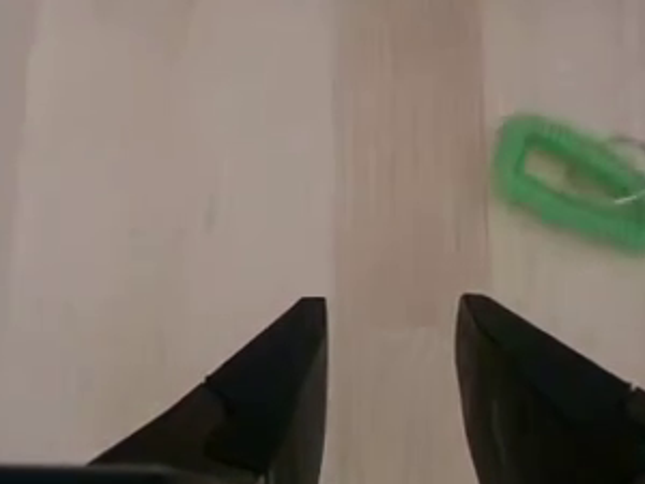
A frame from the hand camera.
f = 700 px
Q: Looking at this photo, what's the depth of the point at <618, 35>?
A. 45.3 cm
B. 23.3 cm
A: B
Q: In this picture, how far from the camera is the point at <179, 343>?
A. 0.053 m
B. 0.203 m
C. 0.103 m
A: B
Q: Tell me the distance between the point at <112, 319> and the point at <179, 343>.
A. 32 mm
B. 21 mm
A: B
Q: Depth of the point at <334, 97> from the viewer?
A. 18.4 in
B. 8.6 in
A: B
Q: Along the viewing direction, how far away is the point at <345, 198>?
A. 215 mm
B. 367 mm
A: A
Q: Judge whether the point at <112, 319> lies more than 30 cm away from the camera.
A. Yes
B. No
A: B
